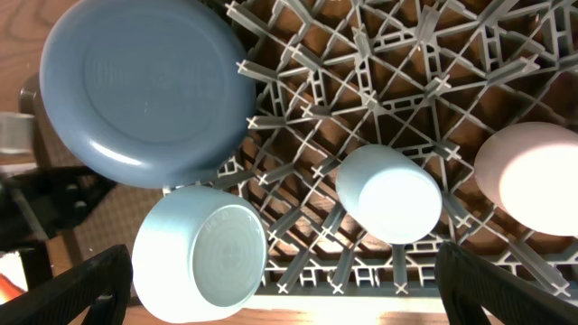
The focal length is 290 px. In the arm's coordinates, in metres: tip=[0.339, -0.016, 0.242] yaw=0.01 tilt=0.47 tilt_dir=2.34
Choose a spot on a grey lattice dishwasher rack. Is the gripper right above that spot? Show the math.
Grey lattice dishwasher rack: at (305, 75)
Where the gripper would land: (347, 188)
Offset right in the picture ≈ -0.062 m
Offset up in the picture ≈ 0.109 m
Picture right, in the arm's axes = (cos(yaw), sin(yaw)) = (cos(0.01), sin(0.01)) = (1.000, 0.010)
Picture up, in the arm's axes = (-sin(yaw), cos(yaw)) = (-0.010, 1.000)
Move = offset right · picture right + offset up · picture up = -0.062 · (1.000, 0.010) + 0.109 · (-0.010, 1.000) = (-0.063, 0.108) m
Goal = tip + move = (0.339, -0.016) + (-0.063, 0.108) = (0.276, 0.092) m
Distance to move = √((-0.063)² + 0.108²) = 0.125 m
Lined up (within 0.02 m)? 0.125 ≥ 0.02, so no
